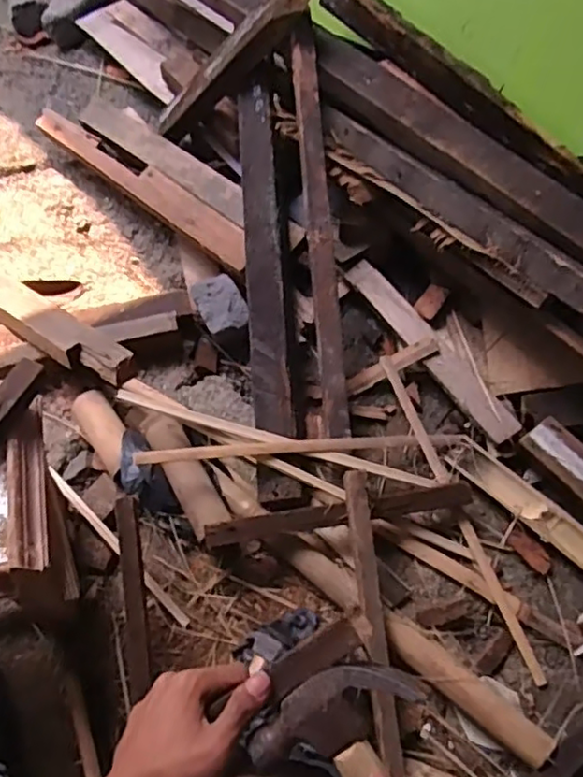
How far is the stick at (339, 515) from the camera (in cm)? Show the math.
Endpoints: (205, 536), (470, 492)
Physical span ≈ 34.5 cm
Span in the image = √((470 − 205)² + (536 − 492)²) = 269 px
Focal length ≈ 640 px
Depth = focal length × physical span / span in the image = 640 × 34.5 / 269 = 82.1 cm
